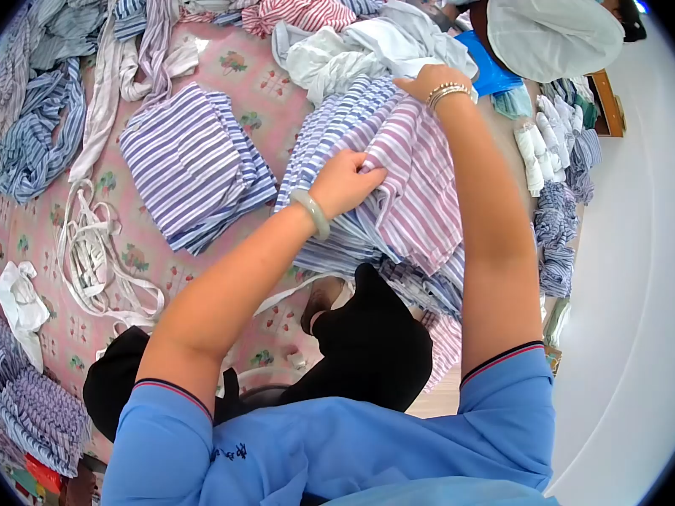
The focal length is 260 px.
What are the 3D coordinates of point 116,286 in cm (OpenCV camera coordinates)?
(-58.4, 9.0, 49.3)

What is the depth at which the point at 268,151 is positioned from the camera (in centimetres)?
60.5

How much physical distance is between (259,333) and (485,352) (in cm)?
61.6

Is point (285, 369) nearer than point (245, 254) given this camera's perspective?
No

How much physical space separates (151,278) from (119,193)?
0.783 ft

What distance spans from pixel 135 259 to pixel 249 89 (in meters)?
0.53

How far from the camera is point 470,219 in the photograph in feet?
0.88

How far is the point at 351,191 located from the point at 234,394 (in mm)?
431

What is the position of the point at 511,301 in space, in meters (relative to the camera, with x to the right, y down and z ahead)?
(0.167, 0.047, 0.204)

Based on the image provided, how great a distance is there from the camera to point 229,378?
45.8cm

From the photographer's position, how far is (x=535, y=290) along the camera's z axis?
203 millimetres

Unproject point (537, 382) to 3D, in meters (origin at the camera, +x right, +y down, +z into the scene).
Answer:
(0.182, 0.116, 0.159)

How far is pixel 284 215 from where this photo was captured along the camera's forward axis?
0.893 feet

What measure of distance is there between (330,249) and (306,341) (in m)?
0.30

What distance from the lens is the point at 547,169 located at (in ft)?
3.62

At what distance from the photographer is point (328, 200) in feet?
0.91

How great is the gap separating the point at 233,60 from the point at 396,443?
839 millimetres

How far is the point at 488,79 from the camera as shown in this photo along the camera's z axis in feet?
2.19

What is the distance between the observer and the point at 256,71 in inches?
21.47
